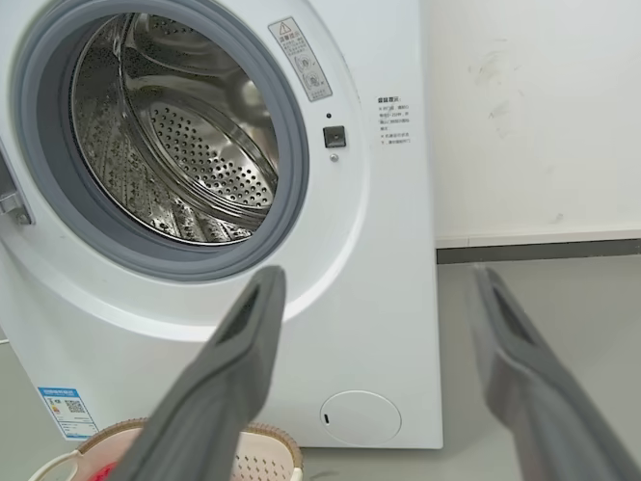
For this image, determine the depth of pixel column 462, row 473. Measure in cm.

64.8 cm

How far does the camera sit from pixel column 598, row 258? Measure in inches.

42.6 in

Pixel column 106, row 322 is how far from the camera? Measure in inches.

25.8 in

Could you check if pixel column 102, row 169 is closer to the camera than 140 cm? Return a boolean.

True

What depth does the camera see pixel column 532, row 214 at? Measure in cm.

107.7 cm

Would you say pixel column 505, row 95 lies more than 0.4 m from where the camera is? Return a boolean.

True

